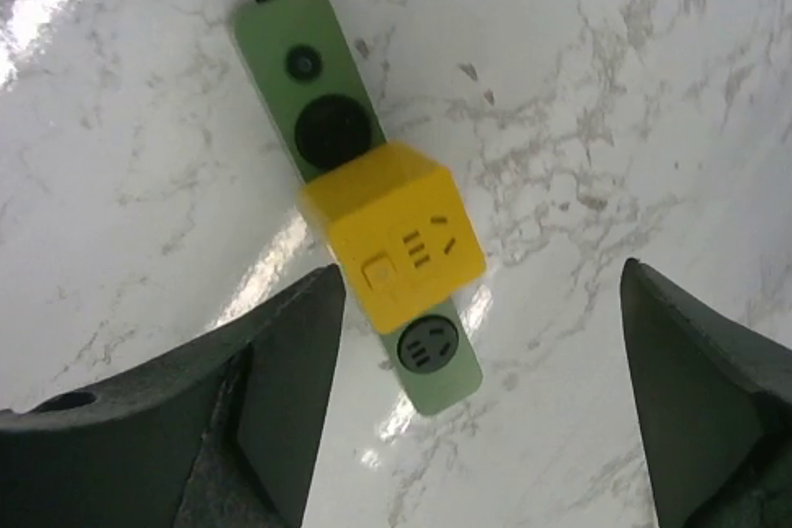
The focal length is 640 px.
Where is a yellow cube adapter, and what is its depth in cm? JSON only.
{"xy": [387, 211], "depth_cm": 26.5}
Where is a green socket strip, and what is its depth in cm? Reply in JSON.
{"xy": [289, 40], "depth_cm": 28.8}
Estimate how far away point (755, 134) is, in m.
0.474
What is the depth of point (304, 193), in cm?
29.7
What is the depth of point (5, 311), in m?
0.295
